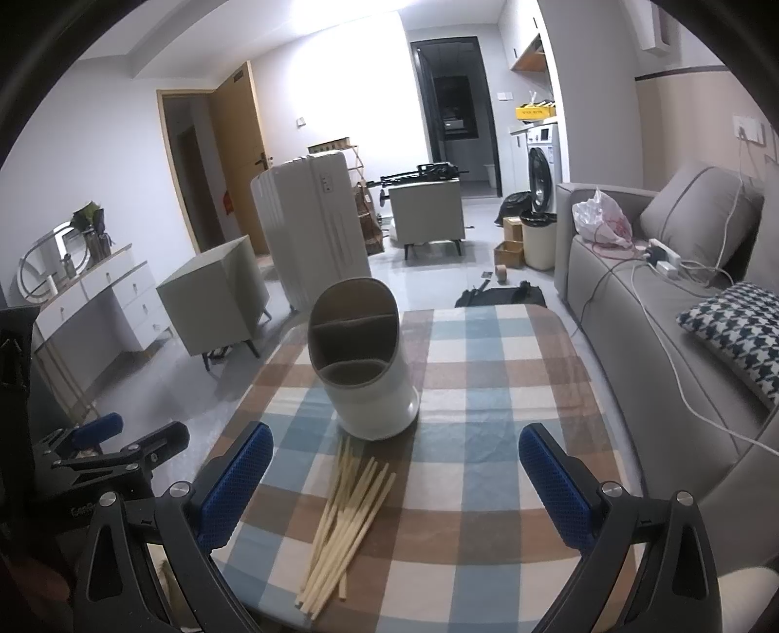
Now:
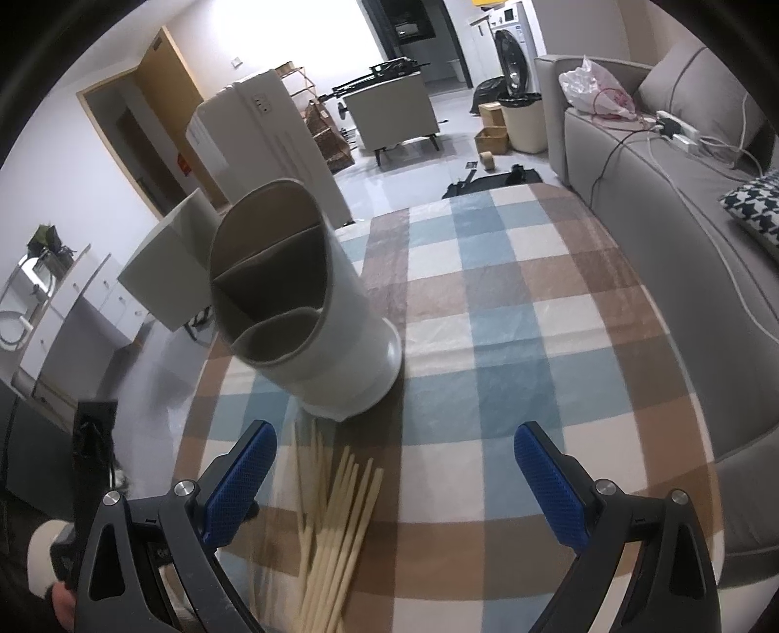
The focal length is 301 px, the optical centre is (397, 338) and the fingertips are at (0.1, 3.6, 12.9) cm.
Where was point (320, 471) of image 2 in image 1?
[348, 472]
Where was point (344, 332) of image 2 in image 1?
[392, 381]
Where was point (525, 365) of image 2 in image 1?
[498, 423]
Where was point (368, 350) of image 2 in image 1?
[400, 398]
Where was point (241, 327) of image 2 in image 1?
[327, 362]
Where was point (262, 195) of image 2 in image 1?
[358, 283]
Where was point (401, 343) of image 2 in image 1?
[419, 400]
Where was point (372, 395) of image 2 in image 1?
[395, 428]
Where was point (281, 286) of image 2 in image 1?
[358, 344]
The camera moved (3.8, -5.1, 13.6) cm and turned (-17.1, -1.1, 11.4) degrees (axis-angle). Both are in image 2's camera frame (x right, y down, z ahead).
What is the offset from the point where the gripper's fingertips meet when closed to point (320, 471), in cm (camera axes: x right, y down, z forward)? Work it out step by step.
In image 1: (348, 472)
Lens distortion: small
With the camera's turn undone = (348, 472) rotated by (17.1, 1.1, -11.4) degrees = (374, 380)
Disparity in y = 380 - 471 = -91 px
Pixels from centre = 380 - 338 = 42 px
Depth = (focal length * move down - pixels from centre * move ahead) / disparity = (301 * (-5.1) - 42 * 13.6) / (-91) = (-1535.1 - 571.2) / (-91) = -2106.3 / (-91) = 23.1 cm
Right of the camera: about -6.6 cm
Down from the camera: about 11.4 cm
Offset = (right, down, depth) - fingertips = (-6.6, 11.4, 23.1) - (0.1, 3.6, 12.9) = (-6.7, 7.8, 10.2) cm
If I closed now, would that point be between the fingertips? no
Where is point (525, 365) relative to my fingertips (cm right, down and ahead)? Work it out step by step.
In image 1: (498, 423)
Lens distortion: too large to triangulate
Estimated depth: about 23.6 cm
Right of the camera: about 10.7 cm
Down from the camera: about 2.3 cm
Offset = (right, down, depth) - fingertips = (10.7, 2.3, 23.6) - (0.1, 3.6, 12.9) = (10.6, -1.3, 10.7) cm
If I closed now, would that point be between the fingertips? no
